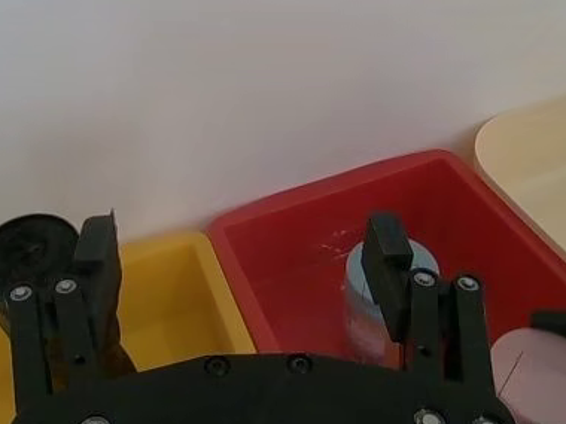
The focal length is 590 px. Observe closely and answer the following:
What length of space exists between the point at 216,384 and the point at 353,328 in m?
0.251

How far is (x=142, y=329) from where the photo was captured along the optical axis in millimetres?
407

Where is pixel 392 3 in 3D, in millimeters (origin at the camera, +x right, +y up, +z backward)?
(63, 121, -339)

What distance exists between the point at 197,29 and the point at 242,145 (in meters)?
0.085

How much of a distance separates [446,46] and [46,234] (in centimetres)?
26.8

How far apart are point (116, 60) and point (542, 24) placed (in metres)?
0.281

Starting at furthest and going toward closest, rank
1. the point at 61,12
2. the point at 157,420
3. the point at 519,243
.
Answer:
the point at 519,243, the point at 61,12, the point at 157,420

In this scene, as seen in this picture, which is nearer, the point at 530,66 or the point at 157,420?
the point at 157,420

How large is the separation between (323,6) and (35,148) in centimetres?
17.7

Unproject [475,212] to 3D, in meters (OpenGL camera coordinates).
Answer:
(0.125, 0.001, -0.395)

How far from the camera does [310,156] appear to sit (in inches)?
15.46

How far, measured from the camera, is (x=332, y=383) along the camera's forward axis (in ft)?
0.355

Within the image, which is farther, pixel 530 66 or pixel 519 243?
pixel 530 66

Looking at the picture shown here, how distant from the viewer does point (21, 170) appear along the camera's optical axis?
316mm

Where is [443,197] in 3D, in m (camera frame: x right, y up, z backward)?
(0.112, 0.011, -0.423)

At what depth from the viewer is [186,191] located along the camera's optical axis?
37.1 cm

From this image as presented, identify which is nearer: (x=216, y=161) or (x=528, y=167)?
(x=216, y=161)

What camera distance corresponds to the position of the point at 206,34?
1.003 feet

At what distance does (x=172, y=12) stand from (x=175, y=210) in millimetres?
134

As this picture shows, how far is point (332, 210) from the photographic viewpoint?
1.343 feet

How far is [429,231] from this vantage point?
44.9 centimetres

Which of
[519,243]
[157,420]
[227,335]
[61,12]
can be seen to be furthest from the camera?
[519,243]

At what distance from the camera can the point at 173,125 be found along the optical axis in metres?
0.335
